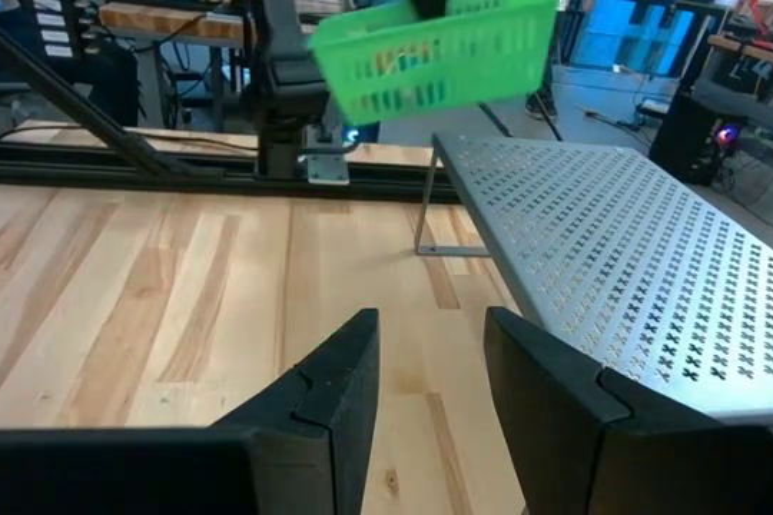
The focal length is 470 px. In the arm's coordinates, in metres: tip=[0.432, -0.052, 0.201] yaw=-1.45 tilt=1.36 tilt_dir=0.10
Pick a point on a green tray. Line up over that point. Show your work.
Green tray: at (407, 66)
Going straight down, the gripper lands: below the image
Offset right in the image ≈ -0.007 m
Offset up in the image ≈ 0.219 m
Image right, in the arm's axes = (cos(yaw), sin(yaw)) = (cos(-1.45), sin(-1.45)) = (0.121, -0.993)
Image up, in the arm's axes = (-sin(yaw), cos(yaw)) = (0.993, 0.121)
Move = offset right · image right + offset up · image up = -0.007 · (0.121, -0.993) + 0.219 · (0.993, 0.121) = (0.217, 0.033) m
New position = tip + move = (0.432, -0.052) + (0.217, 0.033) = (0.649, -0.019) m
Distance to move = √(0.217² + 0.033²) = 0.219 m
Lined up to begin with (within 0.02 m)? 0.219 ≥ 0.02, so no
